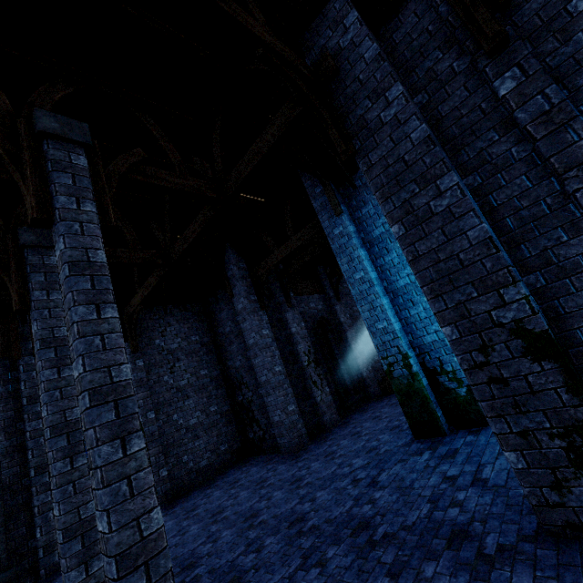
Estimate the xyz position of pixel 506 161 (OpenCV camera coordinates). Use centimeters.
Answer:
(270, -164, 367)

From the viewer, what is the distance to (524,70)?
3463mm

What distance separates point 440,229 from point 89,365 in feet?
15.0

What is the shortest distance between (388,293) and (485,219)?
13.7ft

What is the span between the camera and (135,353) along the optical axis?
1102 cm

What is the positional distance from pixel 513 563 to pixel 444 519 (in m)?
1.11

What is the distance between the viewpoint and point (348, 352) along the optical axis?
1512 cm

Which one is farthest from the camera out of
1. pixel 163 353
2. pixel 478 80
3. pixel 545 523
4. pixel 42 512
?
pixel 163 353

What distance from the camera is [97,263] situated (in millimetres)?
3898

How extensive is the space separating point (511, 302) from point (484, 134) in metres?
2.24

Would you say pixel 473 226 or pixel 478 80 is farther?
pixel 478 80

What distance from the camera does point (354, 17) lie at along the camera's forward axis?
14.5ft

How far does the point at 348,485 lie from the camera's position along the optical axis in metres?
6.27

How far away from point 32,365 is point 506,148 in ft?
41.2

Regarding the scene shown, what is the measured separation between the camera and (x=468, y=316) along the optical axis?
3586mm

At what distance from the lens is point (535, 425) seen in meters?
3.20

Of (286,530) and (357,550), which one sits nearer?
(357,550)

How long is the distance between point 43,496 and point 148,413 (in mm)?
3259

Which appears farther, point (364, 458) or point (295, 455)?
point (295, 455)

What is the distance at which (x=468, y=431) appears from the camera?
6.70m

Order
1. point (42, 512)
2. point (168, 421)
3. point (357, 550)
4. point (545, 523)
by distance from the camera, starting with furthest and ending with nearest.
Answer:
1. point (168, 421)
2. point (42, 512)
3. point (357, 550)
4. point (545, 523)

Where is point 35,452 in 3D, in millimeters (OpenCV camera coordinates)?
(-7202, 4516, 8188)

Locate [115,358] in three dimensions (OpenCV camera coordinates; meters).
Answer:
(-2.14, 0.81, 3.55)
